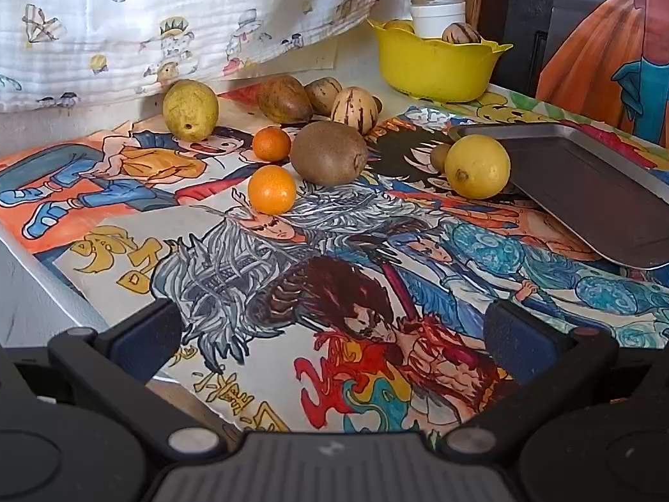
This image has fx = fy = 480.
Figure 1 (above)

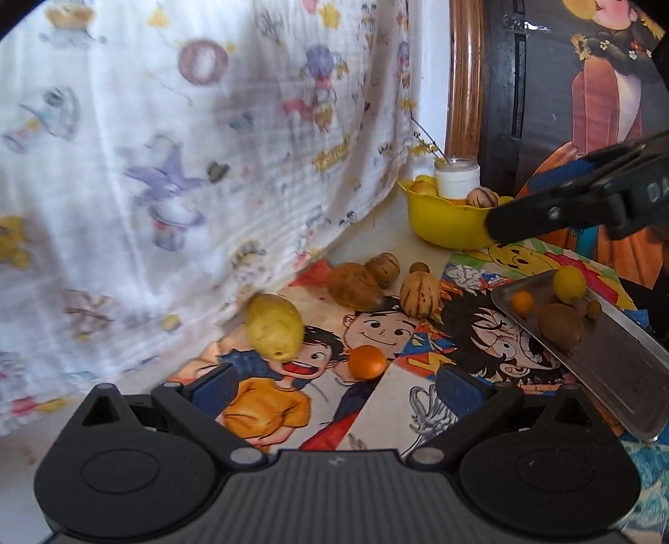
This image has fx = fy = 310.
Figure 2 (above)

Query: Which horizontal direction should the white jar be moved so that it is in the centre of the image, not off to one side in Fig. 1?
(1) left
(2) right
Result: (1)
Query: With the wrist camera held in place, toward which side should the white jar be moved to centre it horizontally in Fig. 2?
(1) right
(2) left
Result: (2)
